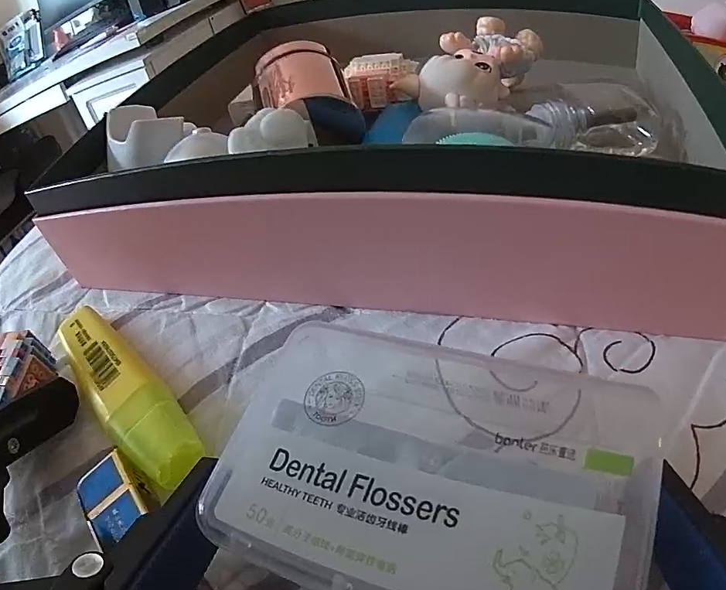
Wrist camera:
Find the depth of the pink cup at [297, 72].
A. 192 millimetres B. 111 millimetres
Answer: A
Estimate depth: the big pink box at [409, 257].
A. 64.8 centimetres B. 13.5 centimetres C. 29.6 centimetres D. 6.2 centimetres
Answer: B
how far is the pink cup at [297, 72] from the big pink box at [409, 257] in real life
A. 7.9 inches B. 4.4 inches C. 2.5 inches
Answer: B
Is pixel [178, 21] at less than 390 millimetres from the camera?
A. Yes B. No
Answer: B
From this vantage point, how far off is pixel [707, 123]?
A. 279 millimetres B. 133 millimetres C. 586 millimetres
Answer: B
